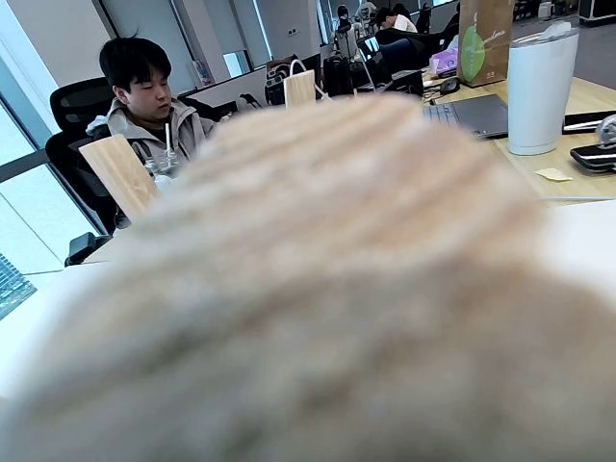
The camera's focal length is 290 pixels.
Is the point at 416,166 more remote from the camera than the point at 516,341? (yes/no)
Yes.
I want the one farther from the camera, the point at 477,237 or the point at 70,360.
The point at 477,237.
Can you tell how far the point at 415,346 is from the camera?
Around 6.7cm.
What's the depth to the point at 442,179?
Around 9.2cm.
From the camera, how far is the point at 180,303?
Around 6.3cm.
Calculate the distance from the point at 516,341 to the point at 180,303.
Around 7.7cm.
